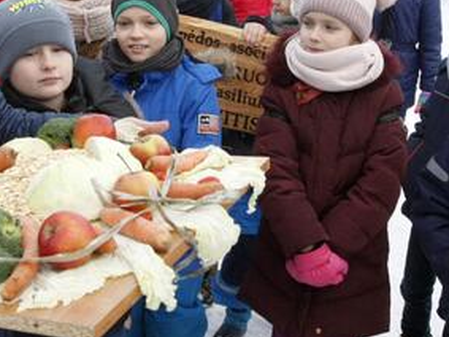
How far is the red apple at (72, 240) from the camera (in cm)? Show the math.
Endpoints: (38, 233), (99, 233)
True span ≈ 9.9 cm
Span in the image = 99 - 38 = 61 px
Focal length ≈ 720 px
Depth = focal length × true span / span in the image = 720 × 9.9 / 61 = 116.9 cm
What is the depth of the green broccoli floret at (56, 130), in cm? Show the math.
Endpoints: (36, 132), (72, 132)
True span ≈ 8.2 cm
Span in the image = 72 - 36 = 36 px
Depth = focal length × true span / span in the image = 720 × 8.2 / 36 = 164.0 cm
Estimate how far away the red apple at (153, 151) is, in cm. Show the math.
Endpoints: (132, 155), (167, 141)
True span ≈ 8.1 cm
Span in the image = √((167 - 132)² + (155 - 141)²) = 38 px
Depth = focal length × true span / span in the image = 720 × 8.1 / 38 = 153.5 cm
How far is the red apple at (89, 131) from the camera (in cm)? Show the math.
Endpoints: (71, 134), (115, 134)
True span ≈ 9.8 cm
Span in the image = 115 - 71 = 44 px
Depth = focal length × true span / span in the image = 720 × 9.8 / 44 = 160.4 cm
